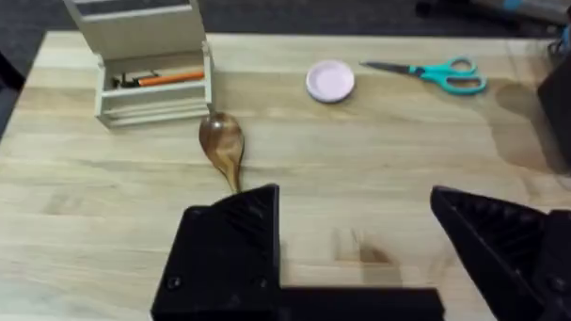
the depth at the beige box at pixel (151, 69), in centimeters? about 60.5 centimeters
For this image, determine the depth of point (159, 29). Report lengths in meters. about 0.538 meters
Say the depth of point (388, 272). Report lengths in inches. about 18.3 inches
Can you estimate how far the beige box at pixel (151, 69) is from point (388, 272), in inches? about 20.1 inches
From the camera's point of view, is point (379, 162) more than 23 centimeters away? yes
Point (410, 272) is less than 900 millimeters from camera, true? yes
